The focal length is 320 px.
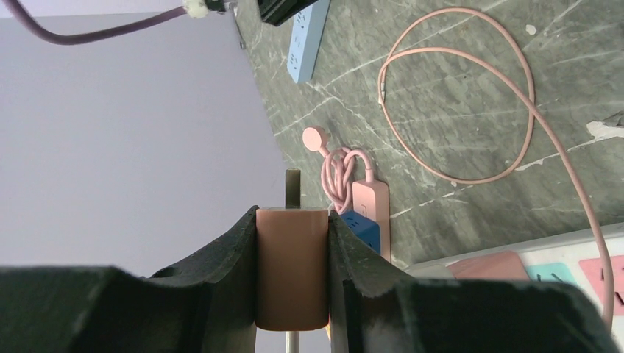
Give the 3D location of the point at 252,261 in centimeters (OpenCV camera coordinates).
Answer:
(-1.9, 2.8, 10.6)

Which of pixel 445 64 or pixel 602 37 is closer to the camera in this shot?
pixel 602 37

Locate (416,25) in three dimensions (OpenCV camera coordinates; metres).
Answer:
(0.101, -0.146, 0.301)

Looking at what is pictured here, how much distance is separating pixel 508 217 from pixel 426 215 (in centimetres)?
9.9

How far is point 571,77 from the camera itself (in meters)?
0.201

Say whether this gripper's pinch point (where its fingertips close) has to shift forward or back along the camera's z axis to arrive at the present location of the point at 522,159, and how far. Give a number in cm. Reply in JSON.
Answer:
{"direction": "forward", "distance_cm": 9.3}

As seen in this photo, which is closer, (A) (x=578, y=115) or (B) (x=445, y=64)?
(A) (x=578, y=115)

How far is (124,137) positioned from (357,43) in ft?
1.698

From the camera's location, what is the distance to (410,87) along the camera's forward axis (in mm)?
329

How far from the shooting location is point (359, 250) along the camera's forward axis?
9.5 centimetres

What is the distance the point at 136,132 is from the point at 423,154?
587 millimetres

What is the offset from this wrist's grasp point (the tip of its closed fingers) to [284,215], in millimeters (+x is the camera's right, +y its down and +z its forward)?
(-3, -4, -35)

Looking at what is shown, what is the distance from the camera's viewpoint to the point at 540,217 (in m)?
0.241

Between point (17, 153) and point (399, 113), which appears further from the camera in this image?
point (17, 153)

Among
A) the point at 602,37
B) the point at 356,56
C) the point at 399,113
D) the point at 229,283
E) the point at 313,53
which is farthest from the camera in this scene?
the point at 313,53

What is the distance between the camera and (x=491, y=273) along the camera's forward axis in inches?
8.70

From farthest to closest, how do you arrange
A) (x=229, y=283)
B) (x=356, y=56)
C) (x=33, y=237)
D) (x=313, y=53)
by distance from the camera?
1. (x=33, y=237)
2. (x=313, y=53)
3. (x=356, y=56)
4. (x=229, y=283)

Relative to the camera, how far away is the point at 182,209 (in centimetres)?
64.5

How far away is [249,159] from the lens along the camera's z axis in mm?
728

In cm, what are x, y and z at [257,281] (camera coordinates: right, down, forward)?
(-1.9, 3.6, 11.1)

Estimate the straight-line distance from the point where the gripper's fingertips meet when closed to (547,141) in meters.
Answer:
0.194

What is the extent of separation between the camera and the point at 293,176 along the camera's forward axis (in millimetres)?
136

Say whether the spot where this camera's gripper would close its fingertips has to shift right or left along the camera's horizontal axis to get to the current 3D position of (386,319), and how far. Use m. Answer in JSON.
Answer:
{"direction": "right", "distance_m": 0.016}

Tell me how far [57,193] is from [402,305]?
723 mm

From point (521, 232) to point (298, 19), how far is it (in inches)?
15.14

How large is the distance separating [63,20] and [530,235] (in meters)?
0.917

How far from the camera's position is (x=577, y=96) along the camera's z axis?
0.201m
